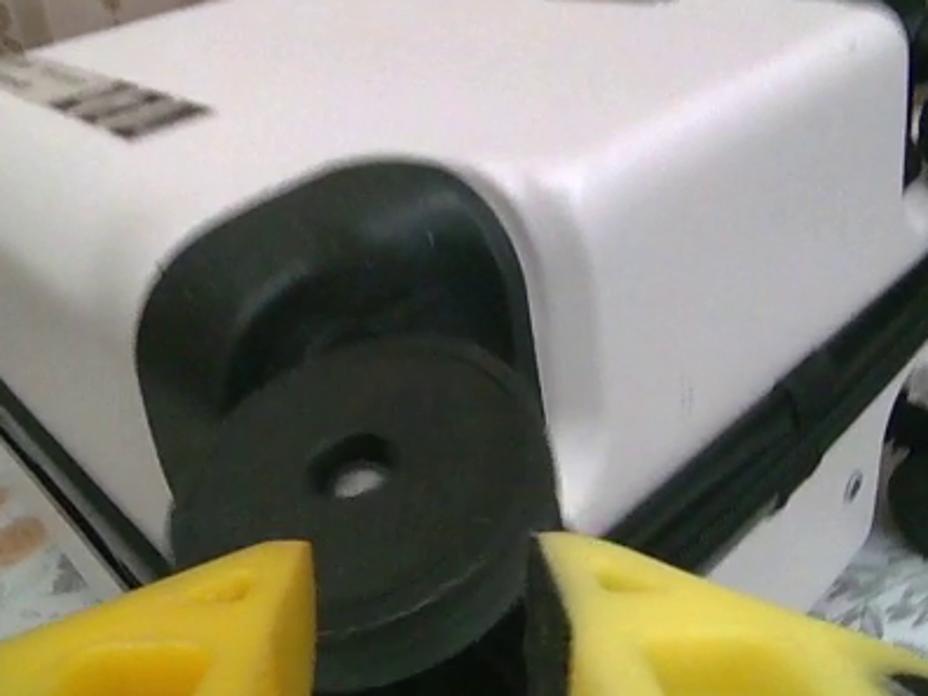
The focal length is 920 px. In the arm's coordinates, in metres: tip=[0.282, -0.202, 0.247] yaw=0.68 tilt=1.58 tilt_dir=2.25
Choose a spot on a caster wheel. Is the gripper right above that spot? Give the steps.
Caster wheel: pixel (357, 469)
Spot straight below the gripper: (428, 595)
Error right in the image ≈ -0.011 m
Error up in the image ≈ 0.041 m
Image right, in the arm's axes = (cos(yaw), sin(yaw)) = (cos(0.68), sin(0.68)) = (0.778, 0.629)
Image up, in the arm's axes = (-sin(yaw), cos(yaw)) = (-0.629, 0.778)
Move = error right · image right + error up · image up = -0.011 · (0.778, 0.629) + 0.041 · (-0.629, 0.778) = (-0.034, 0.025) m
Target = tip + move = (0.282, -0.202) + (-0.034, 0.025) = (0.248, -0.177) m
Distance to move = √((-0.034)² + 0.025²) = 0.042 m
Lined up (within 0.02 m)? 0.042 ≥ 0.02, so no
